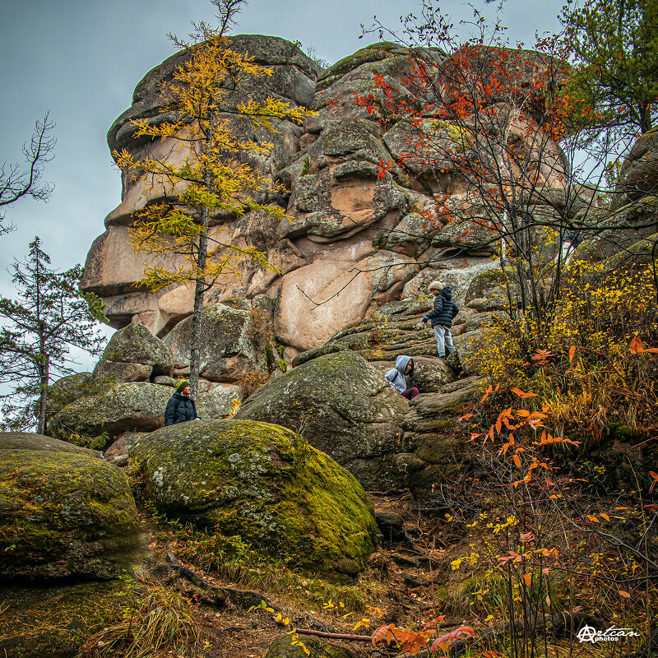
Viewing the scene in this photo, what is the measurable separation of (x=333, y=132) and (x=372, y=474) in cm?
1885

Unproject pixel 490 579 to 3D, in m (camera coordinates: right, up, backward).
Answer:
(1.44, -2.23, -4.10)

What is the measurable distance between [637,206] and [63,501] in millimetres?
9925

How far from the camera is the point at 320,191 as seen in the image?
68.9 feet

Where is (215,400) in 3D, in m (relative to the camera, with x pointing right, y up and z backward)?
(-4.12, -2.62, -16.81)

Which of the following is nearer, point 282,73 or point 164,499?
point 164,499

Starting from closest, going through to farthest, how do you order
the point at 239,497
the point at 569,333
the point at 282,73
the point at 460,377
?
1. the point at 239,497
2. the point at 569,333
3. the point at 460,377
4. the point at 282,73

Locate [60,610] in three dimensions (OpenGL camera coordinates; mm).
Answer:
(-1850, -1941, -3178)

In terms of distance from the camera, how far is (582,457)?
4.96 metres

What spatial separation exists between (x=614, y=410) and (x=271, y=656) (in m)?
4.06

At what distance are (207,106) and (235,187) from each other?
114 inches

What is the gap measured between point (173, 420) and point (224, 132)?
949 centimetres

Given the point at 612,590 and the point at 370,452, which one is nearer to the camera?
the point at 612,590

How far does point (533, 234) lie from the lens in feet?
29.7

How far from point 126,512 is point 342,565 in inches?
85.4

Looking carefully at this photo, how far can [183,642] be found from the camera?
10.6 feet

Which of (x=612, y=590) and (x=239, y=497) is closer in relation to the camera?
(x=612, y=590)

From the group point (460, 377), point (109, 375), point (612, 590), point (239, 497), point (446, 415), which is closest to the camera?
point (612, 590)

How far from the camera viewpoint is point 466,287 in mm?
16219

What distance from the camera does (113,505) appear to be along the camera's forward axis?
3969 mm

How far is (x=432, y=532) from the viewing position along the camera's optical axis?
5.84m

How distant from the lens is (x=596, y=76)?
27.2ft

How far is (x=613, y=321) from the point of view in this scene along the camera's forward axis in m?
5.50
